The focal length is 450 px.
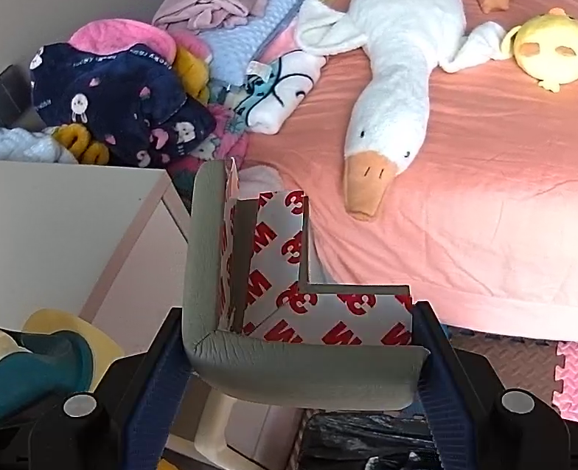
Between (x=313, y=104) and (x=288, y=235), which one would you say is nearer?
(x=288, y=235)

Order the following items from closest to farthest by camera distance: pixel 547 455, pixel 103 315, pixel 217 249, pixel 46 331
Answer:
pixel 547 455 < pixel 217 249 < pixel 46 331 < pixel 103 315

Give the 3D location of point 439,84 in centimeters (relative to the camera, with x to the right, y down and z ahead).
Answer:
(31.0, -30.6, 85.6)

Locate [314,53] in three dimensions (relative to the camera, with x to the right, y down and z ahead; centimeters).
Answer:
(5.4, -39.2, 92.5)

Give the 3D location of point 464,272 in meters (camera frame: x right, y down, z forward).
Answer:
(0.334, 0.075, 0.816)

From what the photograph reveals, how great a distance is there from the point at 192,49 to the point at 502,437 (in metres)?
0.82

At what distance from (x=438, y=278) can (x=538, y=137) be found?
1.098 ft

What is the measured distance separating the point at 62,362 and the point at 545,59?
0.96m

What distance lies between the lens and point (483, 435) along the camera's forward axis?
6.7 cm

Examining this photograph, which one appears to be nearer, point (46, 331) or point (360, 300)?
point (360, 300)

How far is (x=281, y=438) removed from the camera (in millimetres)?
873

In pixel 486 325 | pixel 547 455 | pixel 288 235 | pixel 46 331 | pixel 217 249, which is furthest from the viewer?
pixel 486 325

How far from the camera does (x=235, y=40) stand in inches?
33.17

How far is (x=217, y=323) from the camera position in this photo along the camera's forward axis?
0.323 ft

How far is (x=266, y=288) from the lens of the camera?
11.8 centimetres

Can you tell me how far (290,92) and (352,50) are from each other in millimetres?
235

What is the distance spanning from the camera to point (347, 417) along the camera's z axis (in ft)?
2.42

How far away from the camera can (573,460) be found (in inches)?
2.38

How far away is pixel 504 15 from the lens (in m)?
0.99

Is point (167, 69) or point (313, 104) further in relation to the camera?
point (313, 104)

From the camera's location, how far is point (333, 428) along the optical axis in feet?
2.48

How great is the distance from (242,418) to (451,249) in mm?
463

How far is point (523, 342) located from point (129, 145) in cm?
93.0
